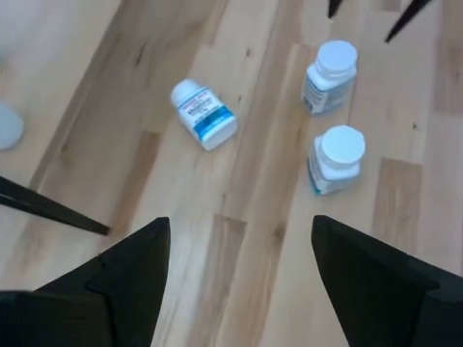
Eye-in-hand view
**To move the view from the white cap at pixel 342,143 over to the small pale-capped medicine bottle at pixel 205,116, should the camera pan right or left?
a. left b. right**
a. left

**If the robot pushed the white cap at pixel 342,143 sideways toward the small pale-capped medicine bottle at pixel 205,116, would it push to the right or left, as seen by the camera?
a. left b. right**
a. left

